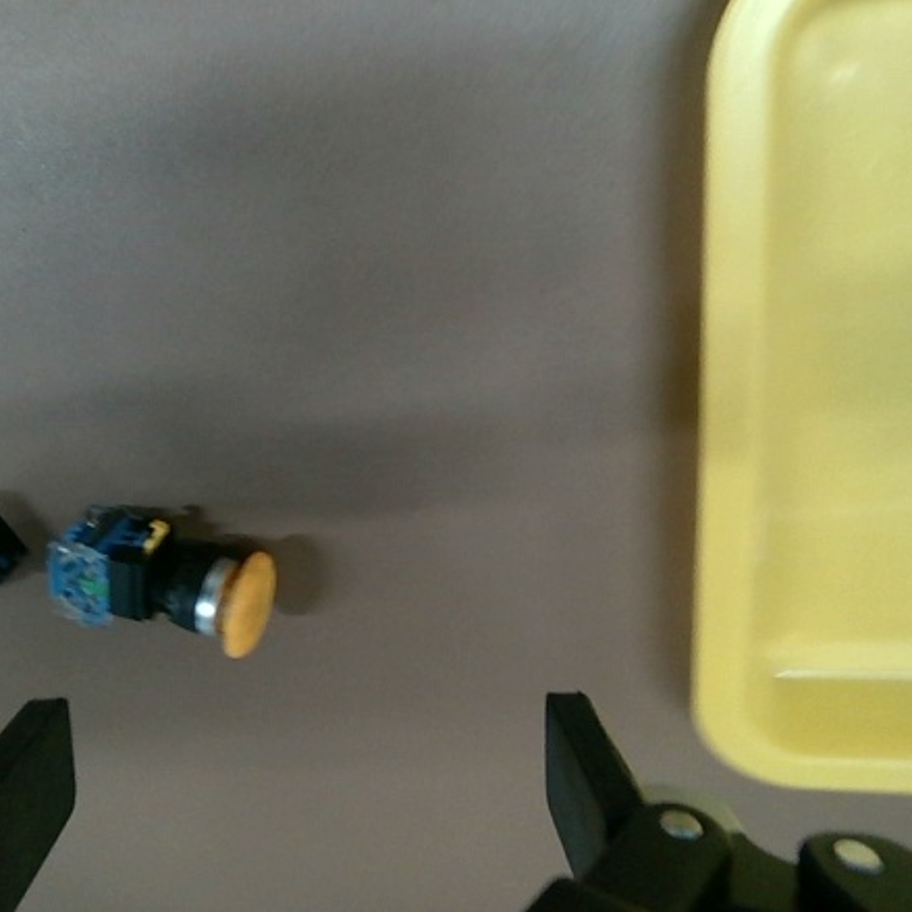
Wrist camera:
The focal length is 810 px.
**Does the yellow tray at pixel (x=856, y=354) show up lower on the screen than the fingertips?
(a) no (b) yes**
(a) no

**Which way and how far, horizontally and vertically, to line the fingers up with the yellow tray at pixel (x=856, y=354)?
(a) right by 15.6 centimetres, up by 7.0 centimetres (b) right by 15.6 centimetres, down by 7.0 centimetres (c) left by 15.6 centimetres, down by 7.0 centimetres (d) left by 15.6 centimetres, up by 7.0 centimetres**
(a) right by 15.6 centimetres, up by 7.0 centimetres

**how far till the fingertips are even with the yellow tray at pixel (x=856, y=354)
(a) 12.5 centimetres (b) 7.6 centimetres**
(b) 7.6 centimetres

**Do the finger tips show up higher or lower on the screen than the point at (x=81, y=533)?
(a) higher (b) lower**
(b) lower

